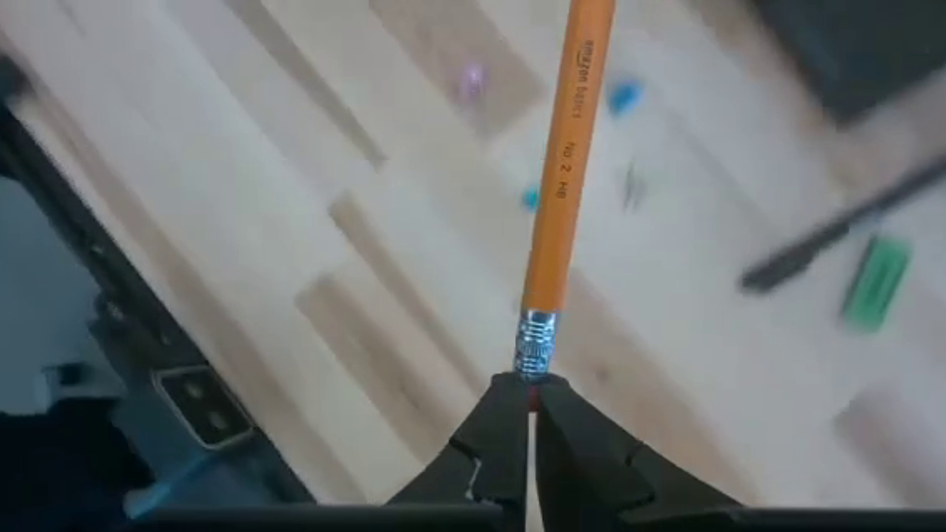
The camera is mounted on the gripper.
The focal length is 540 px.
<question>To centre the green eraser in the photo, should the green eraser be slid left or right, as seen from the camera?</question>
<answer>left</answer>
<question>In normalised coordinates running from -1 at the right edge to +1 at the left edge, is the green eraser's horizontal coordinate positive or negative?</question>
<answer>negative</answer>
